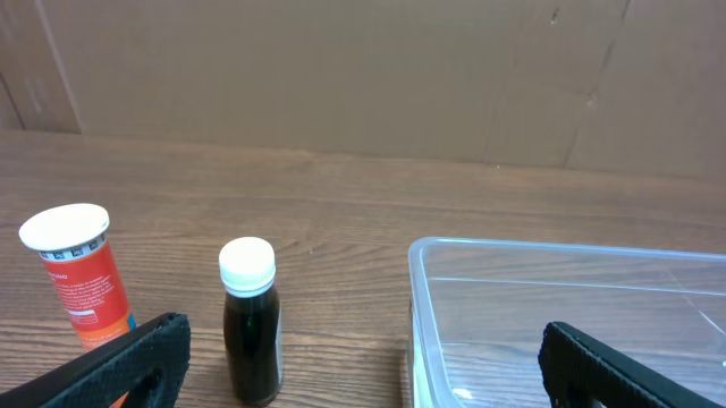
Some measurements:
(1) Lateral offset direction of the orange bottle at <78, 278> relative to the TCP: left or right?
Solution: left
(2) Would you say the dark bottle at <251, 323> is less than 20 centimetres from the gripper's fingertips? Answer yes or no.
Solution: yes
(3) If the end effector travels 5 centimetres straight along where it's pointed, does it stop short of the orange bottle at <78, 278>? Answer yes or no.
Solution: yes
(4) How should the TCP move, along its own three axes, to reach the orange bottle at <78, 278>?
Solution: 13.8 centimetres left, then 3.7 centimetres down, then 7.2 centimetres forward
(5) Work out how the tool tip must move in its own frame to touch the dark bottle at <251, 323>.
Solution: 6.1 centimetres left, then 7.4 centimetres down, then 8.1 centimetres forward
